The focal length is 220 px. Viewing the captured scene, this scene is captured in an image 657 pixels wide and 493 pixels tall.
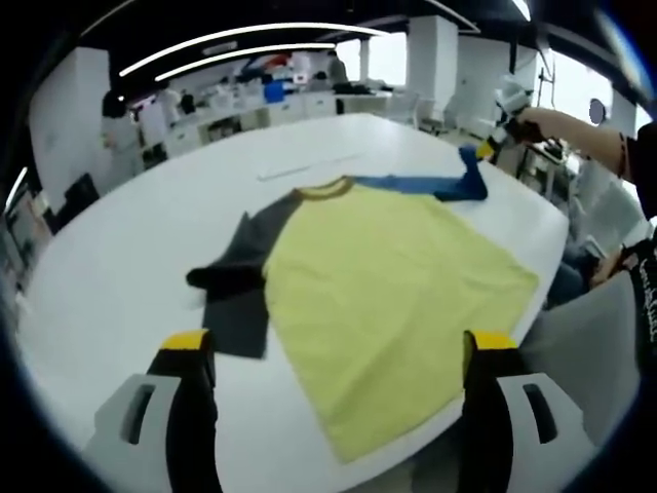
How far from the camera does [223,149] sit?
2.451ft

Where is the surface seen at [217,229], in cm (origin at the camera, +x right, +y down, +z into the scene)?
(-22.0, -2.3, 36.1)

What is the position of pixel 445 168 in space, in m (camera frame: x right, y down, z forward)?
(0.307, -0.206, 0.539)

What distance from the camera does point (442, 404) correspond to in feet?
0.496

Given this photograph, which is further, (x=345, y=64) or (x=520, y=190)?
(x=345, y=64)

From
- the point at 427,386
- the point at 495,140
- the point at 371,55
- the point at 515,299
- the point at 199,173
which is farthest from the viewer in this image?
the point at 371,55

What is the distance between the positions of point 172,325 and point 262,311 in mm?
136

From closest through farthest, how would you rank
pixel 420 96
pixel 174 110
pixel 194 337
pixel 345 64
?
pixel 194 337 < pixel 420 96 < pixel 174 110 < pixel 345 64

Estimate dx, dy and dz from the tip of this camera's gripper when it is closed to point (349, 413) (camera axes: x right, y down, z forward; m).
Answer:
(0.015, 0.108, 0.031)

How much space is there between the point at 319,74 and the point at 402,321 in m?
4.741

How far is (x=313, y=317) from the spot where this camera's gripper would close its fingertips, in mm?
119

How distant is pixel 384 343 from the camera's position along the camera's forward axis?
20.9 centimetres

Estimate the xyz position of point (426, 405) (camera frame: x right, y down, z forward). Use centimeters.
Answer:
(8.7, 15.8, 15.4)

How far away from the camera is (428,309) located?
23.6cm

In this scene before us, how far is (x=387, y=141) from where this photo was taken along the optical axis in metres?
0.712

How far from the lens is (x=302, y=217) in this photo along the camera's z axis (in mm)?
372

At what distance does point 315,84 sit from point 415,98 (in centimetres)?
240.4

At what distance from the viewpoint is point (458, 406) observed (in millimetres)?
146

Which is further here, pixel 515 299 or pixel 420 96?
pixel 420 96

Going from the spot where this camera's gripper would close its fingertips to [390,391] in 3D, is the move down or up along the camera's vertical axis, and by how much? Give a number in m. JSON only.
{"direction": "down", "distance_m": 0.094}

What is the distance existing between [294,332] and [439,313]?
0.171 metres

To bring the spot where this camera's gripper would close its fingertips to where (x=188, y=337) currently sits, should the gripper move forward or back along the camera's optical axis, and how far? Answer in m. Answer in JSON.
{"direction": "back", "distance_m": 0.044}

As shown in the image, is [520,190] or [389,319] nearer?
[389,319]

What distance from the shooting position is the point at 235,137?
87.7cm

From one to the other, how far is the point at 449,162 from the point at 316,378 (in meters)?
0.656

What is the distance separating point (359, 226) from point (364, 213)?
0.128 feet

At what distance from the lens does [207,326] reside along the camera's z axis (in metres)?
0.221
